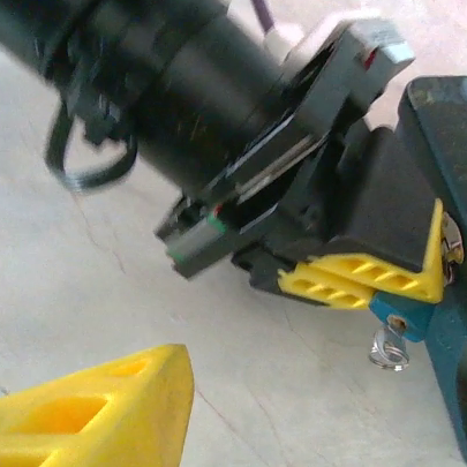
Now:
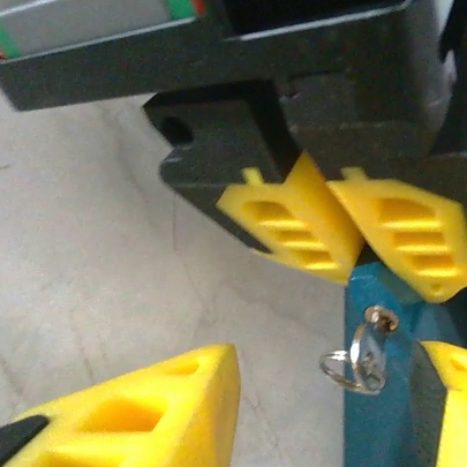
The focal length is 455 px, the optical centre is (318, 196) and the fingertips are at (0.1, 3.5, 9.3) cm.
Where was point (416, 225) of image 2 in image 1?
[364, 267]
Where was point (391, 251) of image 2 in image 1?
[374, 283]
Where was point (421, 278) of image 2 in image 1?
[407, 291]
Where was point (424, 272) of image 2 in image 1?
[405, 287]
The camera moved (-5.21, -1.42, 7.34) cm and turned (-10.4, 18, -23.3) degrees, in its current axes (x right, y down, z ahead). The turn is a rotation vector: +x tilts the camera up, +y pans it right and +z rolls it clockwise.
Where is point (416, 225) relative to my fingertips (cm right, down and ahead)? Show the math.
In image 1: (364, 267)
Lens distortion: small
Without the rotation = (364, 267) rotated by (10.4, -18, 23.3) degrees = (208, 169)
Shift in x = 208 - 416 = -208 px
Pixels from centre = 208 - 318 = -110 px
Depth = (focal length * move right - pixels from centre * move ahead) / shift = (455 * (-5.21) - (-110) * 7.34) / (-208) = (-2370.55 - (-807.4)) / (-208) = -1563.15 / (-208) = 7.5 cm
Right of the camera = (x - centre x) * depth / focal length = (416 - 318) * 7.5 / 455 = 1.6 cm
Down from the camera = (y - centre y) * depth / focal length = (225 - 196) * 7.5 / 455 = 0.5 cm
From the fingertips = (right, down, depth) - fingertips = (1.6, 0.5, 7.5) - (0.1, 3.5, 9.3) = (1.5, -3.0, -1.8) cm
Between the fingers? no
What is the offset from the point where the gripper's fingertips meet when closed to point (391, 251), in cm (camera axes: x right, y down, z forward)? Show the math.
In image 1: (374, 283)
Lens distortion: small
Without the rotation = (374, 283) rotated by (10.4, -18, 23.3) degrees = (211, 188)
Shift in x = 211 - 391 = -180 px
Pixels from centre = 211 - 318 = -107 px
Depth = (focal length * move right - pixels from centre * move ahead) / shift = (455 * (-5.21) - (-107) * 7.34) / (-180) = (-2370.55 - (-785.38)) / (-180) = -1585.17 / (-180) = 8.8 cm
Right of the camera = (x - centre x) * depth / focal length = (391 - 318) * 8.8 / 455 = 1.4 cm
Down from the camera = (y - centre y) * depth / focal length = (251 - 196) * 8.8 / 455 = 1.1 cm
From the fingertips = (right, down, depth) - fingertips = (1.4, 1.1, 8.8) - (0.1, 3.5, 9.3) = (1.3, -2.4, -0.5) cm
Between the fingers? no
